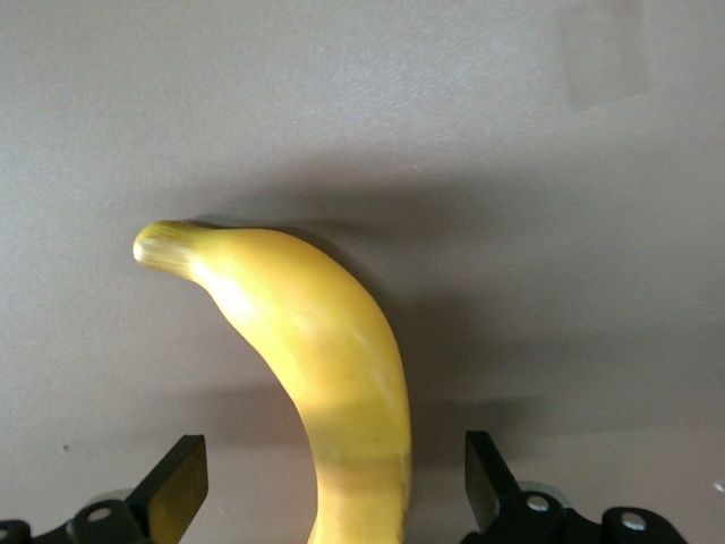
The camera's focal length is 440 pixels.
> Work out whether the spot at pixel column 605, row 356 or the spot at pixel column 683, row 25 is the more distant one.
The spot at pixel column 605, row 356.
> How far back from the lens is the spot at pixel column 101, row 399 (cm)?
17.6 cm.
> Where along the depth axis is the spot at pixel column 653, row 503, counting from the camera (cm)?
17.2 cm.
